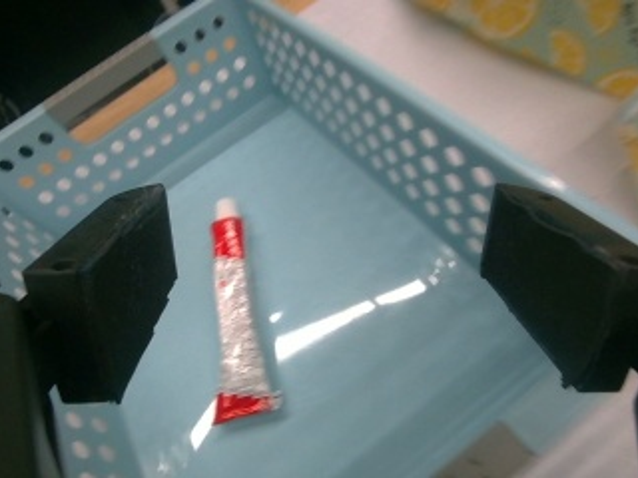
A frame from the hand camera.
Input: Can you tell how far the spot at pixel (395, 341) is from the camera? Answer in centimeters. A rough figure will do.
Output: 21 cm.
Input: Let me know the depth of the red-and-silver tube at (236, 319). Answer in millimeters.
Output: 220 mm.
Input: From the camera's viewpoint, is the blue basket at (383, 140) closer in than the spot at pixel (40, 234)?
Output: Yes.
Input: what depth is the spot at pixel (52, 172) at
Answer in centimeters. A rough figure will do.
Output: 28 cm.
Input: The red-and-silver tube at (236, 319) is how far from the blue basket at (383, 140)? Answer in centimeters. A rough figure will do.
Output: 12 cm.
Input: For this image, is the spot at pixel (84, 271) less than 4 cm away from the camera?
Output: No.
